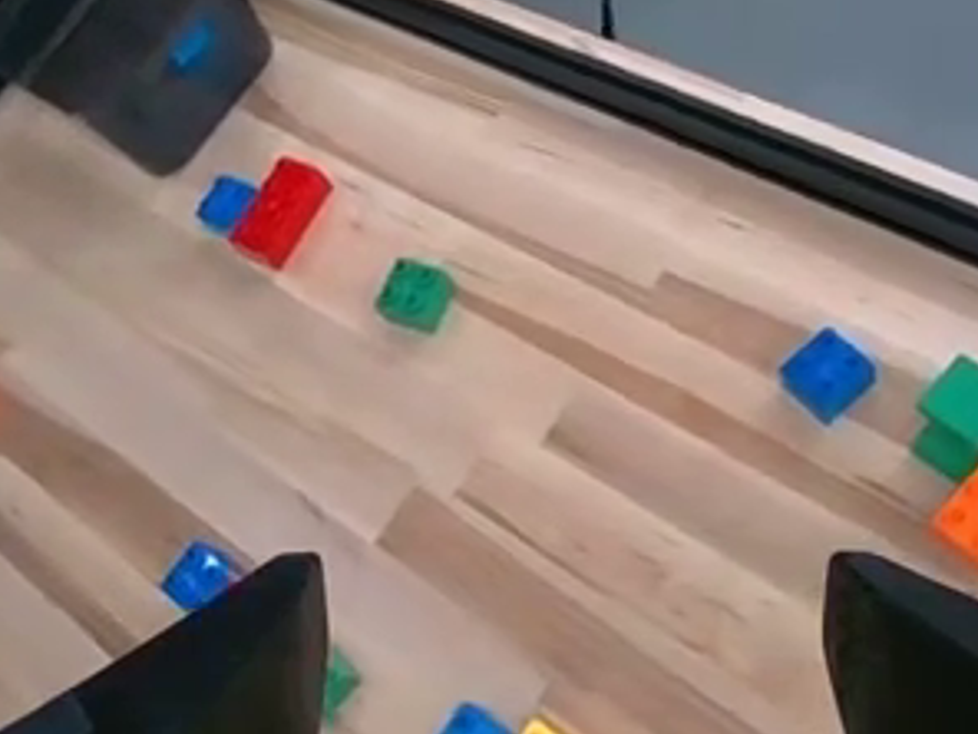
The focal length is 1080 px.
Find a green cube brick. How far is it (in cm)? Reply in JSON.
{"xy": [417, 292], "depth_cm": 58.9}
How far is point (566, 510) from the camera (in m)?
0.538
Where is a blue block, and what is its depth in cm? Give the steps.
Position in the image: (830, 375)
Opposite edges: (799, 347), (855, 403)
Size in pixels = sqrt((855 - 799)**2 + (403 - 347)**2) = 79 px
Real size ~ 3.7 cm
Distance = focal length * real size / size in pixels = 1080 * 3.7 / 79 = 50.6 cm
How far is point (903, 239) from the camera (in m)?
0.537
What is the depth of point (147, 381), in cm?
64.6
